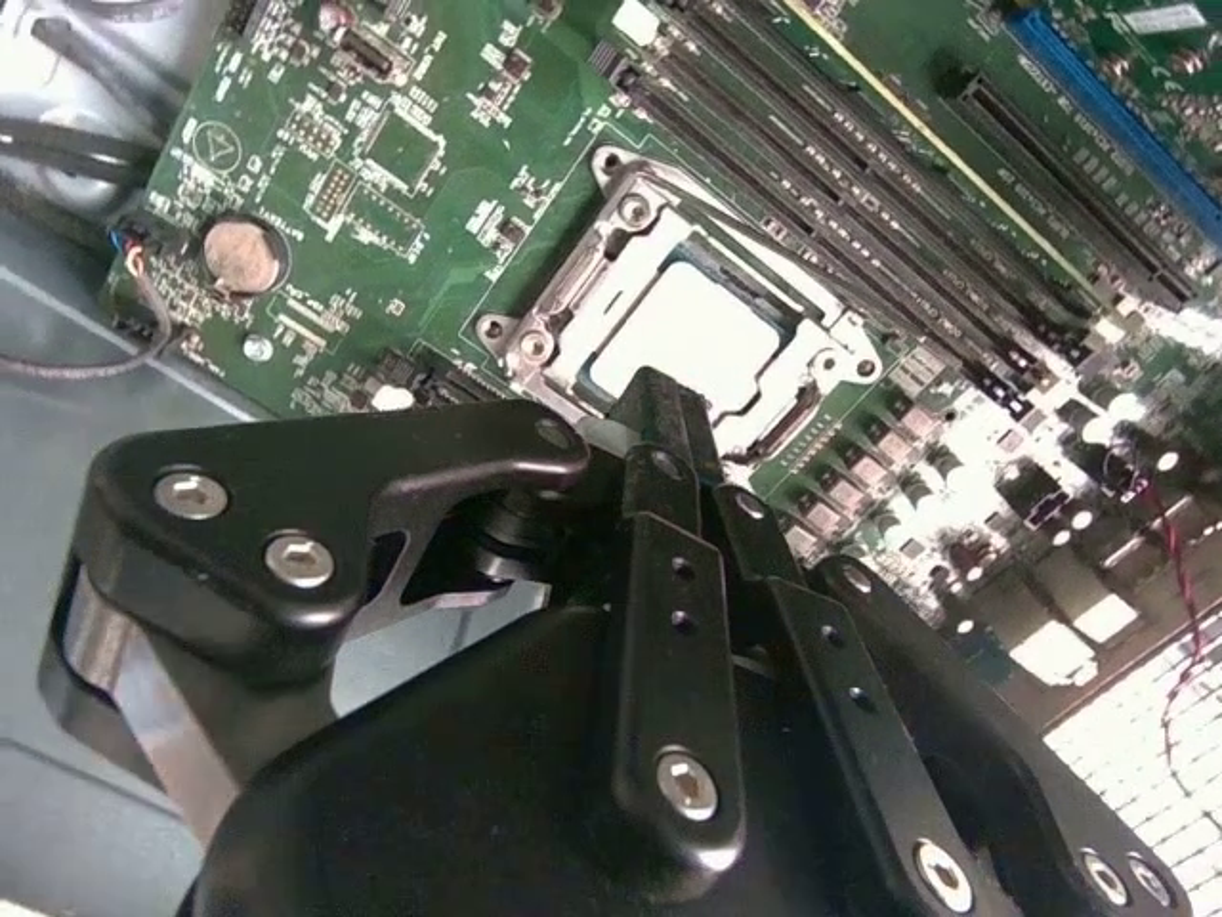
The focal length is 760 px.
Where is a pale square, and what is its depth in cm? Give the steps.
Location: (699, 342)
Opposite edges: (632, 314), (746, 404)
Apparent span = √((746 − 632)² + (404 − 314)²) = 145 px
Real span ≈ 4.3 cm
Distance = focal length × real span / apparent span = 760 × 4.3 / 145 = 22.5 cm
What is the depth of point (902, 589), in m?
0.263
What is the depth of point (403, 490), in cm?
8.7
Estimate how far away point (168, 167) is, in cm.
20.2
